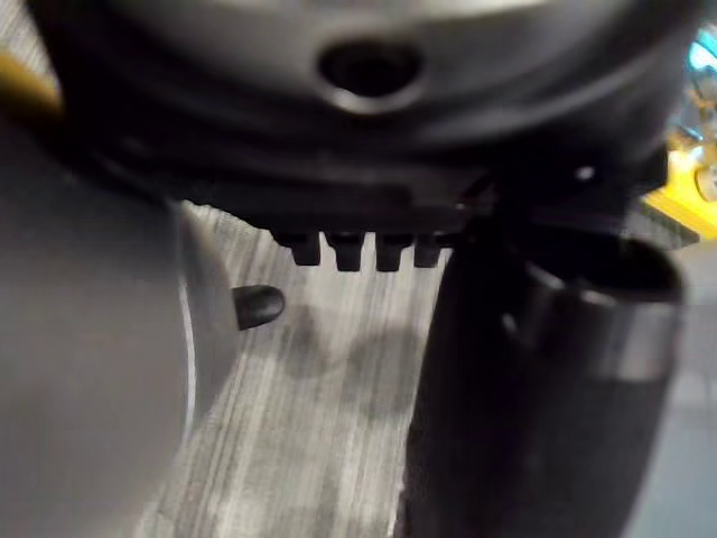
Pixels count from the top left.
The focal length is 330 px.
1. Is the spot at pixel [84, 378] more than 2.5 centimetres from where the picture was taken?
yes
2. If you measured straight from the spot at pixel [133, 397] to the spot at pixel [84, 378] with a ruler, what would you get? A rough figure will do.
1 centimetre
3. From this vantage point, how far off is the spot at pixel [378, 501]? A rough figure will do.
65 centimetres
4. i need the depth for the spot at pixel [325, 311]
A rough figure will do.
64 centimetres
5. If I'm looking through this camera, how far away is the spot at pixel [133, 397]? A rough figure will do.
7 centimetres
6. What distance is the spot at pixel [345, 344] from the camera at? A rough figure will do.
64 centimetres
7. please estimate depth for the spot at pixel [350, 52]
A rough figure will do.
4 centimetres
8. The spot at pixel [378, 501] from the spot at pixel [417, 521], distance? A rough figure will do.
68 centimetres
